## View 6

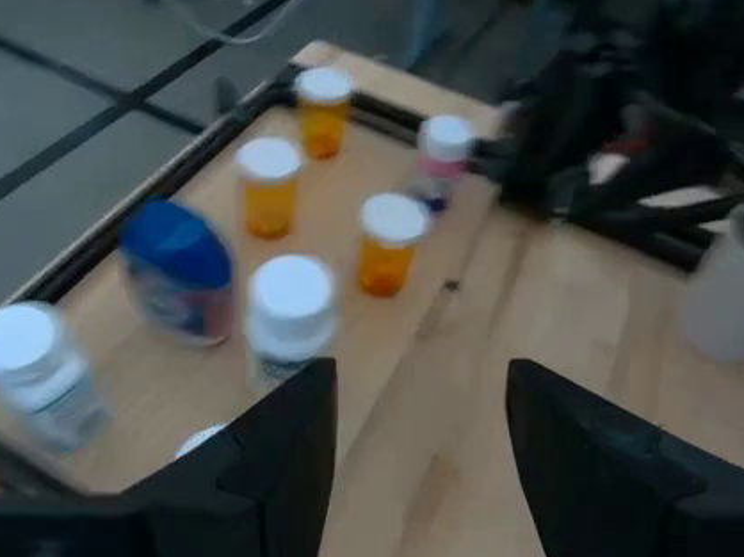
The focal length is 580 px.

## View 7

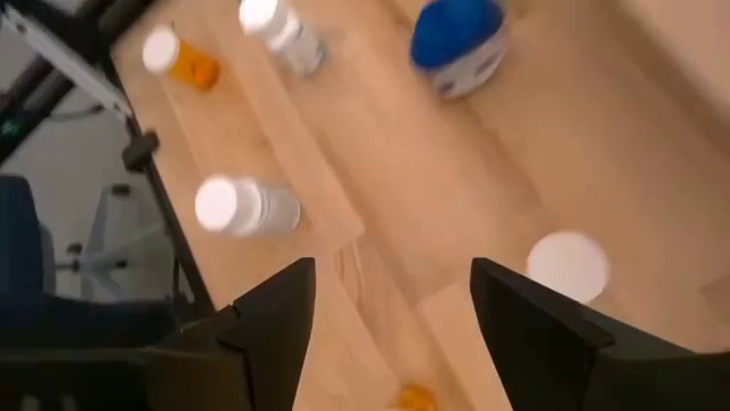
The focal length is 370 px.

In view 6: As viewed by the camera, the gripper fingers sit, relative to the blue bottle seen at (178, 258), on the right.
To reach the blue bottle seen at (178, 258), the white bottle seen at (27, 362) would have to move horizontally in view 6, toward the right.
